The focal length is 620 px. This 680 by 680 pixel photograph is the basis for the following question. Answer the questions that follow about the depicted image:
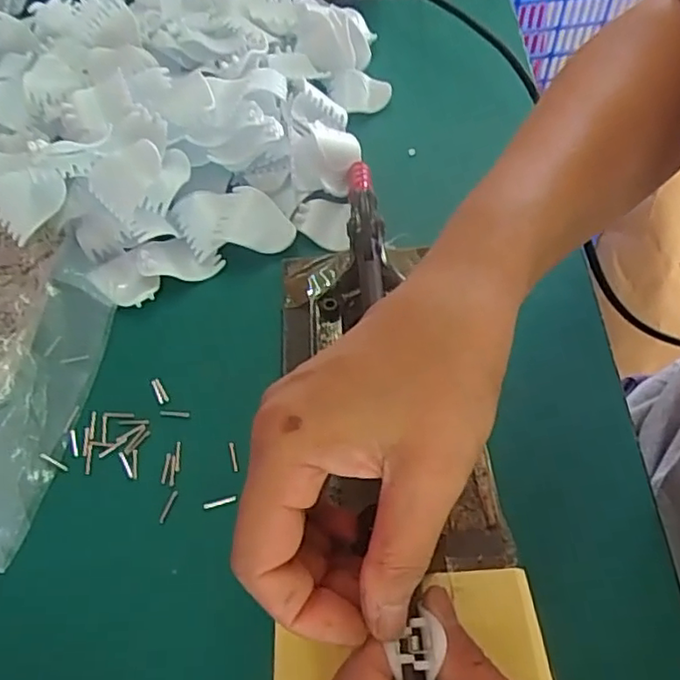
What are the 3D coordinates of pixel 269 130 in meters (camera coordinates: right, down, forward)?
(-0.043, -0.128, 0.383)

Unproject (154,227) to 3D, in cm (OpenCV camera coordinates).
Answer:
(-10.8, -6.5, 36.3)

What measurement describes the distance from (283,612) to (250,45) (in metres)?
0.379

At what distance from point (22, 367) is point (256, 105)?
8.02 inches

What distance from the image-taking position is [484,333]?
7.69 inches

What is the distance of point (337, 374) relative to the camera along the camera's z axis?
0.644ft

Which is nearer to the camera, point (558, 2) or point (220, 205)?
point (220, 205)

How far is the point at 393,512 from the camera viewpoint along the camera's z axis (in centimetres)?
19.6

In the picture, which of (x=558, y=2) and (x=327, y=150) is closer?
(x=327, y=150)

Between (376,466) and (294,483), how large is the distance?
0.027 meters

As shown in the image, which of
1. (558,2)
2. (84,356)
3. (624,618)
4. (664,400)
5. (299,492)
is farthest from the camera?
(558,2)

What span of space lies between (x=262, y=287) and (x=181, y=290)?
4.8 centimetres

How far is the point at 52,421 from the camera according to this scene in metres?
0.326

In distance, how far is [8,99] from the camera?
426 mm

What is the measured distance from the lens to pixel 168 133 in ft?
1.249

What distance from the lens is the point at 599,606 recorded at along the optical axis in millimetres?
269

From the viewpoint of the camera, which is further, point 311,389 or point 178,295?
point 178,295

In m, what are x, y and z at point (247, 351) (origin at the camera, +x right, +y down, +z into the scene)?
(-0.051, 0.006, 0.346)

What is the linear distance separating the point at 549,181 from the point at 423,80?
0.267m

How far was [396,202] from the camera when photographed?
1.347 feet

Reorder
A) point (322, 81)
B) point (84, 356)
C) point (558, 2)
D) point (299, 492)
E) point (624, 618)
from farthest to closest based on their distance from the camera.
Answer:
point (558, 2) > point (322, 81) > point (84, 356) > point (624, 618) > point (299, 492)

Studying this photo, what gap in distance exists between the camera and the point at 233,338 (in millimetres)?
351

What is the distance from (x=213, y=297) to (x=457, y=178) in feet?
0.596
